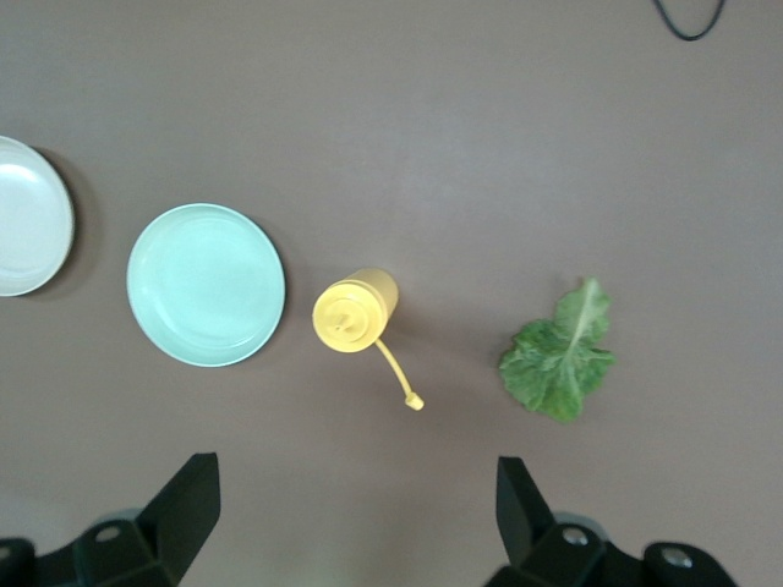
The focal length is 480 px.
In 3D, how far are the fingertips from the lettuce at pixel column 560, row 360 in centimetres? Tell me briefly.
The distance from the fingertips to the lettuce at pixel column 560, row 360 is 43.1cm.
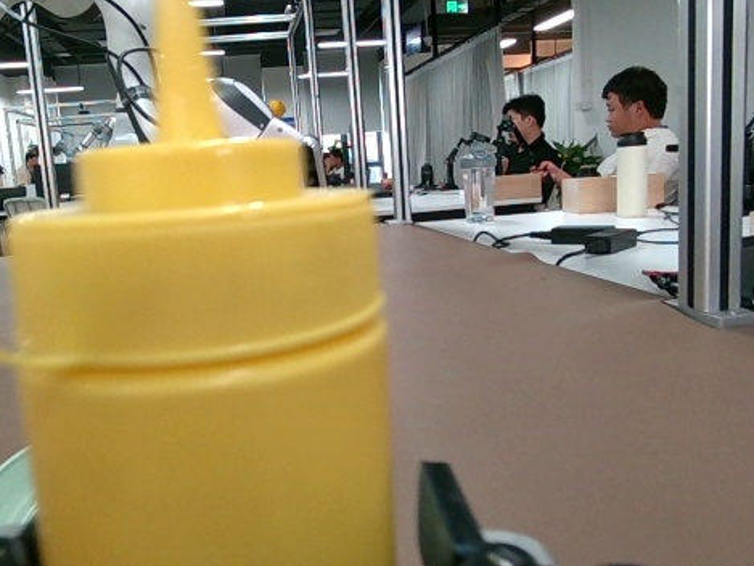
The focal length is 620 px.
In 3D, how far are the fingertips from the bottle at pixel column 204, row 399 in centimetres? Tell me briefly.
The distance from the fingertips to the bottle at pixel column 204, row 399 is 9.5cm.
